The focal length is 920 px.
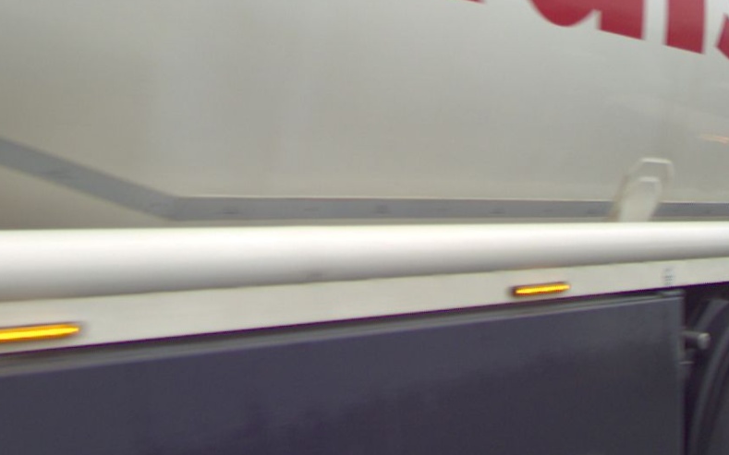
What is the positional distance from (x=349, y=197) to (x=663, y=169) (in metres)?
1.38

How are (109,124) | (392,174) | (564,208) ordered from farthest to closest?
(564,208)
(392,174)
(109,124)

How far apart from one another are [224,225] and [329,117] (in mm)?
442

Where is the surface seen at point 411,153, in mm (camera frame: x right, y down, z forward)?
(116, -174, 2258)

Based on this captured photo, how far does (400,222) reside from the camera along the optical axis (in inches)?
82.3

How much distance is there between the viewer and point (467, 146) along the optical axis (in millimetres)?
2497

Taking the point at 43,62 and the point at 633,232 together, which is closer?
the point at 43,62

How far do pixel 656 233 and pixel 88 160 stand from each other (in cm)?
188

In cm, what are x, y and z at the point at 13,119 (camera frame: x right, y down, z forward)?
(-62, -18, 160)

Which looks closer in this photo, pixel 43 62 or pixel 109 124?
pixel 43 62

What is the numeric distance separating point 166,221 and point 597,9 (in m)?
1.39

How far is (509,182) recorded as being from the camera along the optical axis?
8.80 feet

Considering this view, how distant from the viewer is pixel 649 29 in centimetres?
275

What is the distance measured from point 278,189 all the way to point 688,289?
1.92 metres

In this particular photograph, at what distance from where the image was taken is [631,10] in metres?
2.66

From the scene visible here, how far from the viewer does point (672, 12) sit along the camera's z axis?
2819 millimetres

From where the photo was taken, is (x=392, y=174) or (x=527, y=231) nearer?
(x=392, y=174)

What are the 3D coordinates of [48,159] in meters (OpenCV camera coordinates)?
(-0.59, -0.12, 1.69)

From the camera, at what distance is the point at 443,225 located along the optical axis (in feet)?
6.89

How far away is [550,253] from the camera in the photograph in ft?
8.42

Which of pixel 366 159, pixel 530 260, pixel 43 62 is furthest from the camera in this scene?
pixel 530 260

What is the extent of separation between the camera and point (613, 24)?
257cm

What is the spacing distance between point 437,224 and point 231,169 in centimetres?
49
